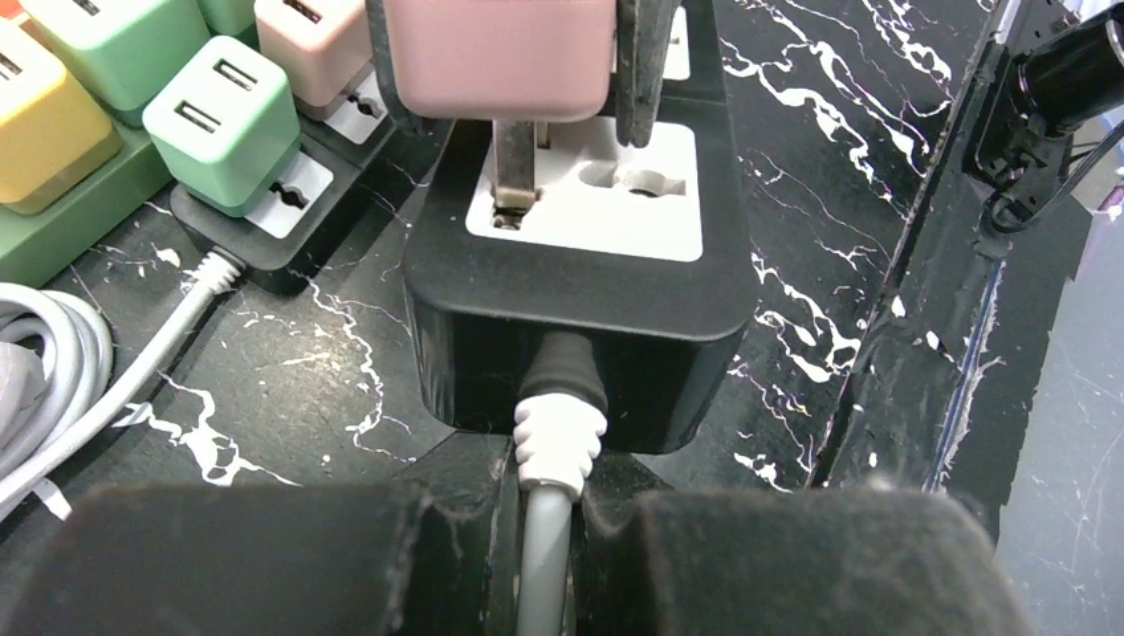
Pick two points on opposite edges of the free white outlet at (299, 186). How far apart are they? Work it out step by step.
Physical size ≈ 3.3 cm
Edge pixels: (264, 230), (318, 163)
Size in pixels = sqrt((318 - 264)^2 + (230 - 163)^2) = 86 px
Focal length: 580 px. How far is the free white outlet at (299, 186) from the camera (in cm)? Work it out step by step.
Distance from the camera = focal length * physical size / size in pixels = 580 * 3.3 / 86 = 22.3 cm
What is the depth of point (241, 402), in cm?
22.4
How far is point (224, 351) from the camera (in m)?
0.225
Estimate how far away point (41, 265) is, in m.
0.201
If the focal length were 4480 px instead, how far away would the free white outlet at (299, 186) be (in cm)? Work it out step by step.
Distance from the camera = focal length * physical size / size in pixels = 4480 * 3.3 / 86 = 171.9 cm
